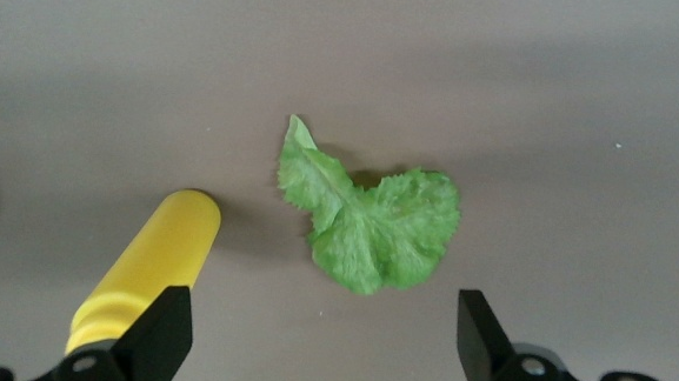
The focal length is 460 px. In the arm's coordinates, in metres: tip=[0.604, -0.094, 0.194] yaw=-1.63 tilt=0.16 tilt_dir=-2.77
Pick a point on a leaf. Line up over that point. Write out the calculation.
Leaf: pixel (380, 236)
Spot straight below the gripper: (324, 153)
Offset right in the picture ≈ 0.041 m
Offset up in the picture ≈ -0.071 m
Picture right, in the arm's axes = (cos(yaw), sin(yaw)) = (cos(-1.63), sin(-1.63)) = (-0.059, -0.998)
Picture up, in the arm's axes = (-sin(yaw), cos(yaw)) = (0.998, -0.059)
Move = offset right * picture right + offset up * picture up = 0.041 * (-0.059, -0.998) + (-0.071) * (0.998, -0.059) = (-0.073, -0.037) m
Target = tip + move = (0.604, -0.094) + (-0.073, -0.037) = (0.531, -0.131) m
Length of the move = sqrt((-0.073)^2 + (-0.037)^2) = 0.082 m
Lined up already (within 0.02 m)? 0.082 >= 0.02, so no
